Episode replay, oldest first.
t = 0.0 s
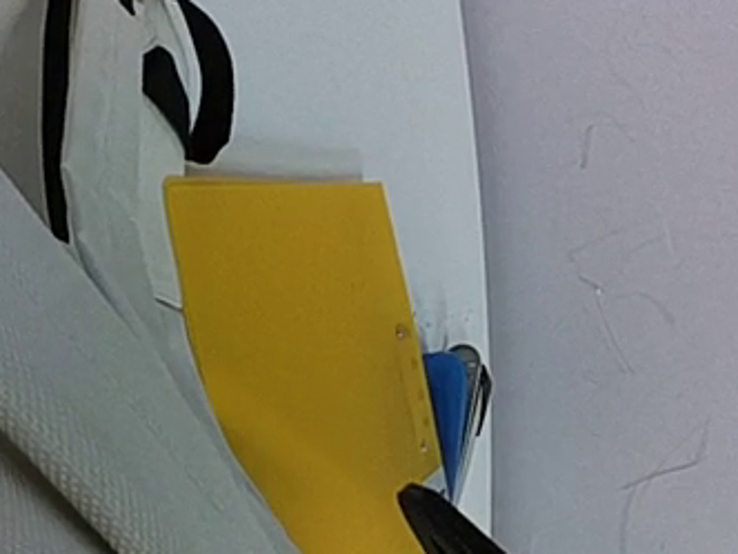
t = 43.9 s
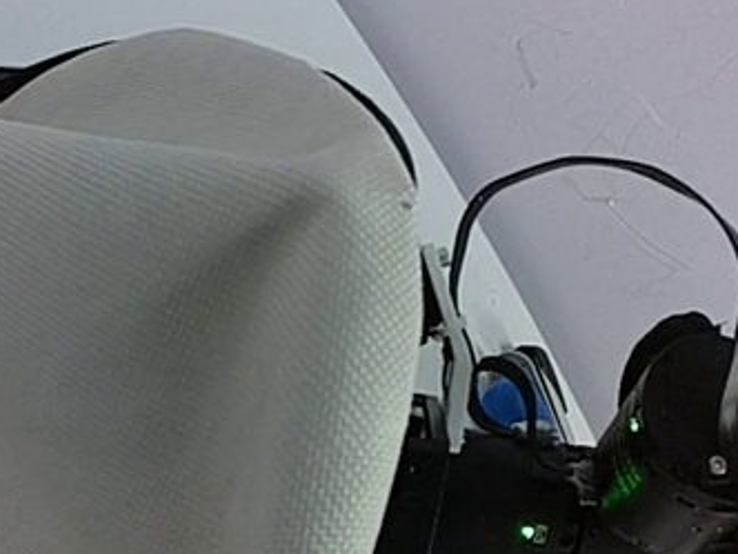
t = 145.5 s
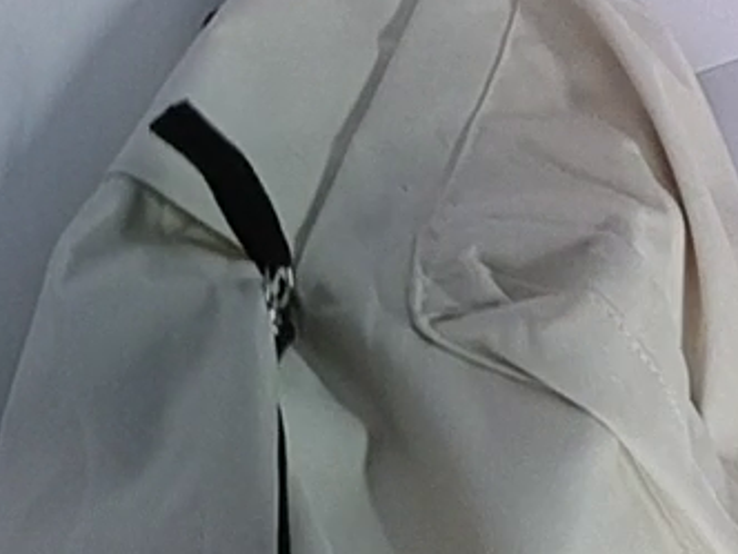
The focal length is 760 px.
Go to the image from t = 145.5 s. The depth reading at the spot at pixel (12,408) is 17.3 centimeters.
